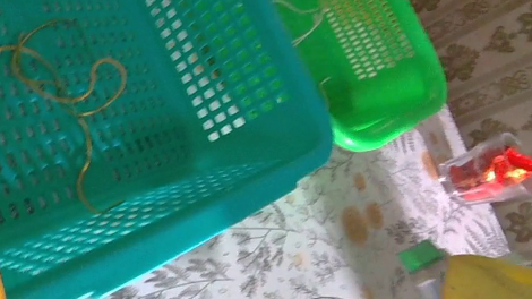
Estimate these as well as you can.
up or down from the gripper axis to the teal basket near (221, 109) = down
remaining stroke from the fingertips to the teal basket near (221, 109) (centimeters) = 24.5
